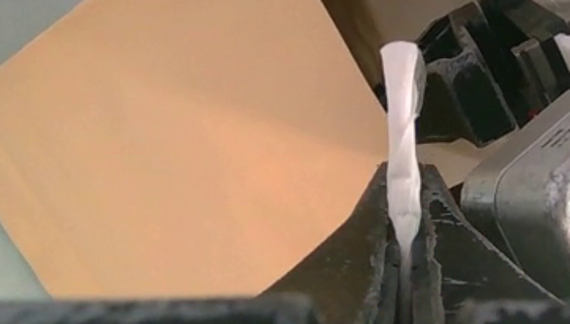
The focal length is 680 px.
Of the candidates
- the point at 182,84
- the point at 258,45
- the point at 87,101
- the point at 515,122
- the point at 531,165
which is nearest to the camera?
the point at 531,165

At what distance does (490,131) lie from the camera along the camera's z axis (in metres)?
0.15

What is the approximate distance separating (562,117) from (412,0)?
15.8cm

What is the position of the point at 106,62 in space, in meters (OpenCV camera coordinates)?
(-0.054, -0.032, 0.224)

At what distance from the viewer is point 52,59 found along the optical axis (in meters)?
0.25

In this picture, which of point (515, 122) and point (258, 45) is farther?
point (258, 45)

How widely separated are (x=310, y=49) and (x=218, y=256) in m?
0.09

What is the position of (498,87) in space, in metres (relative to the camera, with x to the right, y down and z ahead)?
(0.050, -0.017, 0.152)

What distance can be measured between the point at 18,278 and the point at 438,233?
0.32 metres

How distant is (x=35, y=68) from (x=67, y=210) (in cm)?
6.5

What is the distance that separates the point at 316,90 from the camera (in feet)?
0.56

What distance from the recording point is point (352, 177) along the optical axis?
0.18 m

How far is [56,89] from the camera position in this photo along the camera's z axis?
0.25 m

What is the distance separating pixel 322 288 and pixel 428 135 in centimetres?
10.9

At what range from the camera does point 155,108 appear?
21.6cm

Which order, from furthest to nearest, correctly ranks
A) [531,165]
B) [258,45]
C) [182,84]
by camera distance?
[182,84] → [258,45] → [531,165]

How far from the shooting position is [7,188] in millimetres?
334

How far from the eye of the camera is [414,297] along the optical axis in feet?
0.26

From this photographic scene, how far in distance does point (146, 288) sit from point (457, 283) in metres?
0.22

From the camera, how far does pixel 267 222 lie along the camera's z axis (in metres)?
0.21

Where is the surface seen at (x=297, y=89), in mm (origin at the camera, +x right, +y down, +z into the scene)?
(4, -19, 174)

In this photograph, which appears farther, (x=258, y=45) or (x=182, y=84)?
(x=182, y=84)
